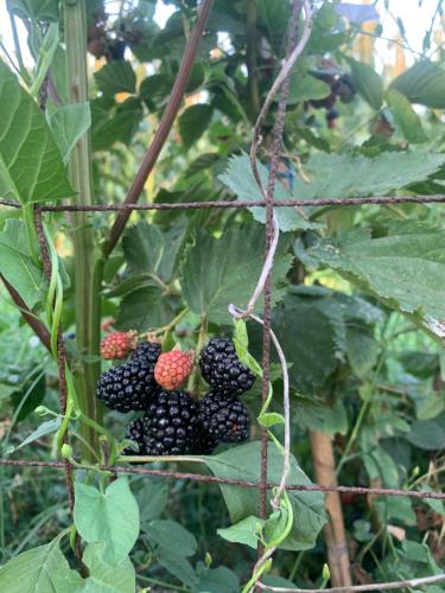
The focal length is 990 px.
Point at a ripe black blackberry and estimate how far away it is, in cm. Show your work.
Pixel: (171, 425)
Edges: (163, 454), (180, 391)
Span in the image = sqrt((180 - 163)^2 + (454 - 391)^2) = 65 px
True span: about 2.4 cm
Distance = focal length * true span / span in the image = 990 * 2.4 / 65 = 36.6 cm
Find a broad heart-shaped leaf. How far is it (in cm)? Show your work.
Pixel: (249, 497)
Edges: (220, 453), (319, 529)
Span in the image = sqrt((319 - 220)^2 + (529 - 453)^2) = 125 px
True span: about 4.6 cm
Distance = focal length * true span / span in the image = 990 * 4.6 / 125 = 36.4 cm
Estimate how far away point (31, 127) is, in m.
0.32
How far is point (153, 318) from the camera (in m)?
0.46
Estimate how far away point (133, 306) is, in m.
0.46
